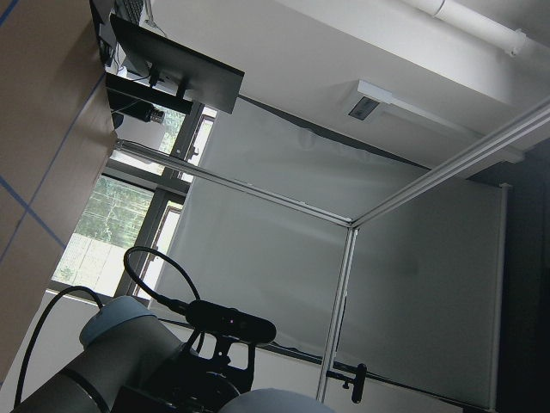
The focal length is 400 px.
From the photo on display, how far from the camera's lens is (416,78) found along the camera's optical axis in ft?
8.357

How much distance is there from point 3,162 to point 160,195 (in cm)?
226.0

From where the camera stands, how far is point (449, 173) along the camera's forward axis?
1.074 meters

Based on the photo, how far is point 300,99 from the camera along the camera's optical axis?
3.048 meters

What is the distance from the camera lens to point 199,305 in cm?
39.5

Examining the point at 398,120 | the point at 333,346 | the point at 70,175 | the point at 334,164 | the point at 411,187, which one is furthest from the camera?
the point at 334,164

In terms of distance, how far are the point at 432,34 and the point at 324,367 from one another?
7.142 feet

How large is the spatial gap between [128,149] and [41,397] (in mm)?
1103

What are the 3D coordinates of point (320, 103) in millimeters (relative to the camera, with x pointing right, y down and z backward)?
(349, -793, -3030)

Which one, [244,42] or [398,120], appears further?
[398,120]

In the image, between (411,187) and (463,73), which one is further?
(463,73)

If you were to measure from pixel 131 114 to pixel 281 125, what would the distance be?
2017 mm

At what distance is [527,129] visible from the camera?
834mm

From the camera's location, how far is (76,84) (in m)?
0.894

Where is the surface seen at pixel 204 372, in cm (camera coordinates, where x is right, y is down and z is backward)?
(-7.2, 16.7, -40.6)

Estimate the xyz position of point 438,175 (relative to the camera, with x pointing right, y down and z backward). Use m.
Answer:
(0.451, -0.089, -1.100)

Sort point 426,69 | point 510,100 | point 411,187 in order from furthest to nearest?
1. point 510,100
2. point 426,69
3. point 411,187

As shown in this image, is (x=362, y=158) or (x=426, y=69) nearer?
(x=426, y=69)

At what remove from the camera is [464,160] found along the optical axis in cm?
101.0

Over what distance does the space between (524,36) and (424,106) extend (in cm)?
77.0

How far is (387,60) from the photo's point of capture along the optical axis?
246.3 cm

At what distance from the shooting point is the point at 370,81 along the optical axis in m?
2.669

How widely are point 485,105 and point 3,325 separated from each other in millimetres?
2823
